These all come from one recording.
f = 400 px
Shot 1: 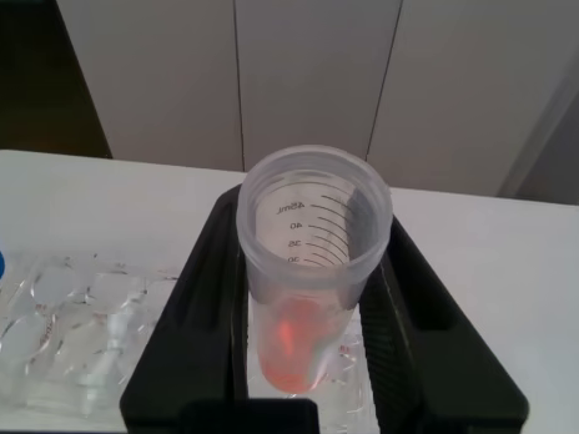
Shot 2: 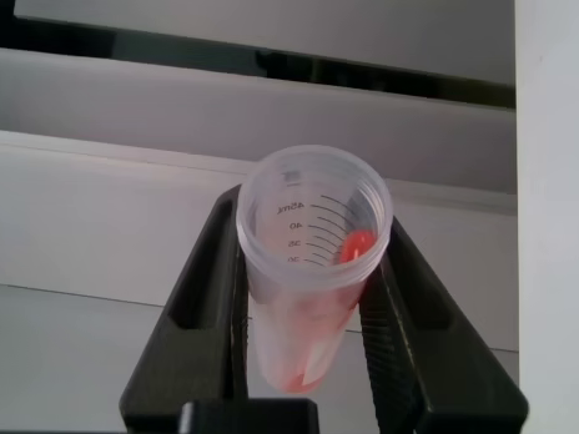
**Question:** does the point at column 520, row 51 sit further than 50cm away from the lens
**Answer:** No.

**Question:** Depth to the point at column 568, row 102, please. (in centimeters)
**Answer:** 30.0cm.

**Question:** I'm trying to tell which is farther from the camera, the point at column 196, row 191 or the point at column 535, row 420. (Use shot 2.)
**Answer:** The point at column 196, row 191.

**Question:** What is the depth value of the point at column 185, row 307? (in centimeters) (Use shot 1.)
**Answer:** 8.0cm.

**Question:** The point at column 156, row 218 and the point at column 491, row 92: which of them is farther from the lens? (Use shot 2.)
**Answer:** The point at column 491, row 92.

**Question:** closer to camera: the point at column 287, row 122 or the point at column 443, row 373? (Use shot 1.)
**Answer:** The point at column 443, row 373.

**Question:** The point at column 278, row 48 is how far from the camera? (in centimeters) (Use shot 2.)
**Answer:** 131.8cm.

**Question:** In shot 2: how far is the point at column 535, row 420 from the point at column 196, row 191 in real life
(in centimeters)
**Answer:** 65.6cm.

